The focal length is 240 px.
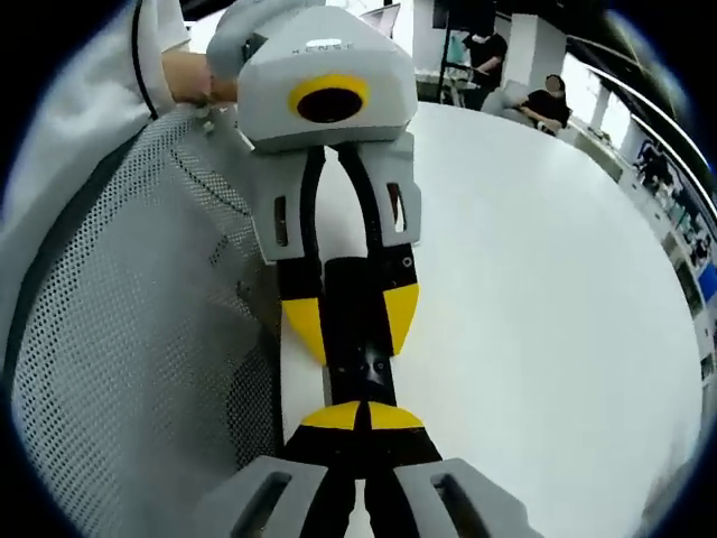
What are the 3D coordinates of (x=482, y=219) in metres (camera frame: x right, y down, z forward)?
(0.138, -0.076, 0.235)

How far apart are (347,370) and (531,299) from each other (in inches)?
6.93

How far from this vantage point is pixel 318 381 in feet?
0.487

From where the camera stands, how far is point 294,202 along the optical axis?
122 mm

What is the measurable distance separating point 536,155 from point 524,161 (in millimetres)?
109

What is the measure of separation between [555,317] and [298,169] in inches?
9.62

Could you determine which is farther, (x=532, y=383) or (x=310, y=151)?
(x=532, y=383)

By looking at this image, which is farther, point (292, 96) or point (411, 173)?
point (411, 173)

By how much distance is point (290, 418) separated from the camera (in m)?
0.134

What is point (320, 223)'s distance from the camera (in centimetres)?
22.9

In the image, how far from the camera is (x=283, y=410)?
5.39 inches

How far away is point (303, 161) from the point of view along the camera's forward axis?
11.5cm

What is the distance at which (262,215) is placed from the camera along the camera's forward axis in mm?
122

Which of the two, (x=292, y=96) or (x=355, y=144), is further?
(x=355, y=144)

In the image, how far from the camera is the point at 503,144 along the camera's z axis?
1.256 feet

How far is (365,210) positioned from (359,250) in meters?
0.073

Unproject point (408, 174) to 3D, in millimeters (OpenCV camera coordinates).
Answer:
(28, -65, 123)

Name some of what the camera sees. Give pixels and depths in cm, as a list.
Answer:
- black remote control (359, 336): 15.4 cm
